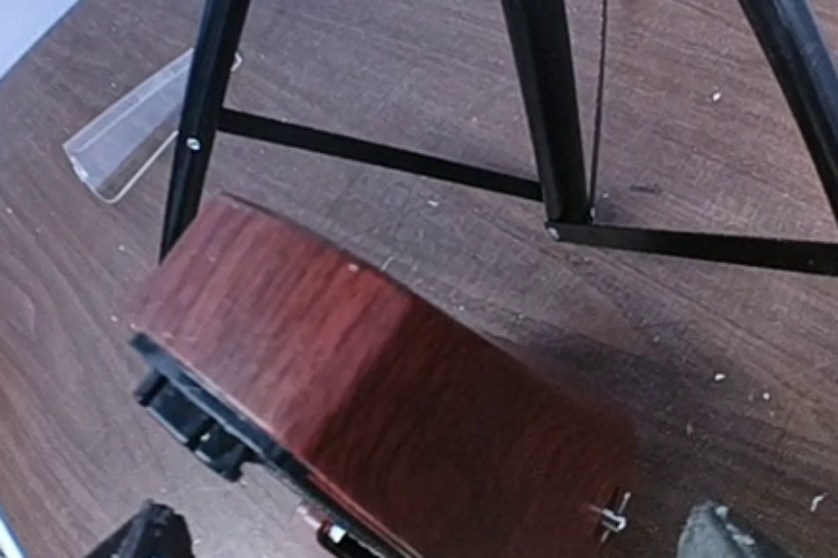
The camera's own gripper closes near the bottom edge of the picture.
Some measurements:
Q: If the gripper were to line up with the tripod leg at (206, 87), would it shift left or right?
A: left
Q: The tripod leg at (206, 87): how far in front of the fingers, along the direction the hand points? A rough figure will do. Write numbers in words.
A: twelve centimetres
Q: on the wrist cam picture how far up or down is the tripod leg at (206, 87) from where the fingers aim
A rough figure will do. Write numbers in words.
A: four centimetres up
